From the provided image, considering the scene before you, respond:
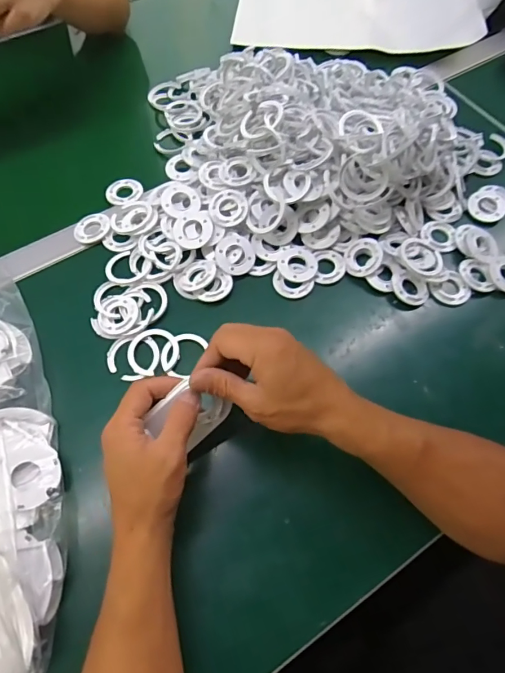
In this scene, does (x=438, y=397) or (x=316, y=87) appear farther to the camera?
(x=316, y=87)

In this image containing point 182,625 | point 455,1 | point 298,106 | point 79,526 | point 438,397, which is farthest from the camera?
point 455,1

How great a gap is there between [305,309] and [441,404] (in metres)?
0.169

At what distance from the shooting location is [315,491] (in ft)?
1.297

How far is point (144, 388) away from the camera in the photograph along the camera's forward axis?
0.351 metres

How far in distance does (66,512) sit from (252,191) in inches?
14.88

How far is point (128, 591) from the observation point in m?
0.311

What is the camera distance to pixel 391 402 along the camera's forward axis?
44.1 cm

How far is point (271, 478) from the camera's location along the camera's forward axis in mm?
407

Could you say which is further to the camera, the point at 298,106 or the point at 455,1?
the point at 455,1

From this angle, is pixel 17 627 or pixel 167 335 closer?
pixel 17 627

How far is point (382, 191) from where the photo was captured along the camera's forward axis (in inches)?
18.64

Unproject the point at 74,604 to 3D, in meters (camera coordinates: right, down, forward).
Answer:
(-0.149, 0.223, 0.368)

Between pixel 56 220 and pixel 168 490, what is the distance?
0.576 m

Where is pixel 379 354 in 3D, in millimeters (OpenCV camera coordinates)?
(132, 19, 460)

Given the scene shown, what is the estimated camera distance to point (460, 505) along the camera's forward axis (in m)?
0.333

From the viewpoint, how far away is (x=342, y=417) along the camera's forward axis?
33.5cm

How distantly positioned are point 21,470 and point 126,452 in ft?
0.401

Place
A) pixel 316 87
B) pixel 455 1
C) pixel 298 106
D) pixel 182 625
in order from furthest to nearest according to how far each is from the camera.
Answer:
pixel 455 1 → pixel 316 87 → pixel 298 106 → pixel 182 625

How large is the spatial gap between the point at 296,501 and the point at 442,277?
286 millimetres

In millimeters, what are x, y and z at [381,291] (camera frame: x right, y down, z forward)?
(142, -50, 486)

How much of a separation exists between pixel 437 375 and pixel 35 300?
0.425 meters

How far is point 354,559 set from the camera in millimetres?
371
